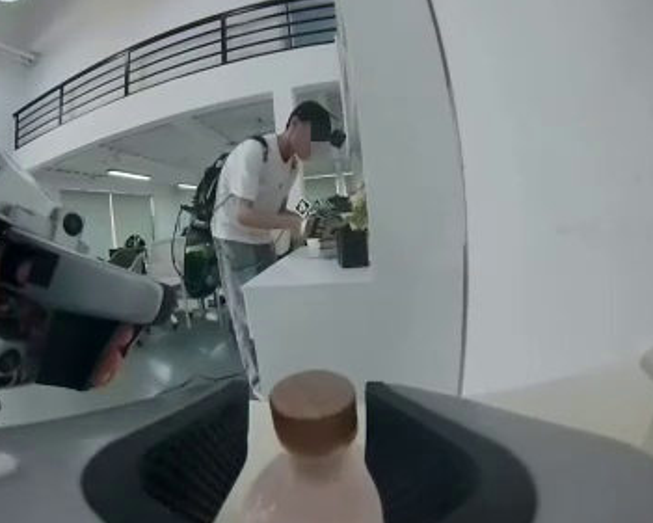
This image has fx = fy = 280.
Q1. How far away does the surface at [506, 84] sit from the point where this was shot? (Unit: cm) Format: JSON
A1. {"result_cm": 37.6}

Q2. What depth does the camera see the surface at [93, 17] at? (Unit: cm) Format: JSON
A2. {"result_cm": 247.9}

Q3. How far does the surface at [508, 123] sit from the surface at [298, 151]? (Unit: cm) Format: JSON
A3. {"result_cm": 82.8}

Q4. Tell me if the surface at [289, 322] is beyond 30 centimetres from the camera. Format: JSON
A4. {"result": true}

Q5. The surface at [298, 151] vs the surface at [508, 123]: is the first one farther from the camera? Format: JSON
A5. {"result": true}

